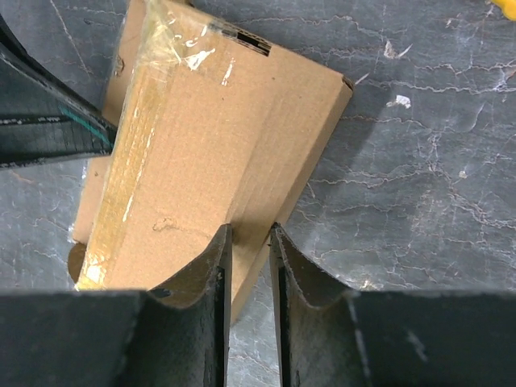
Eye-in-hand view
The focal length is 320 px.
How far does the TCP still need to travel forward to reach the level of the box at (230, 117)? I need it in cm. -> 3.1
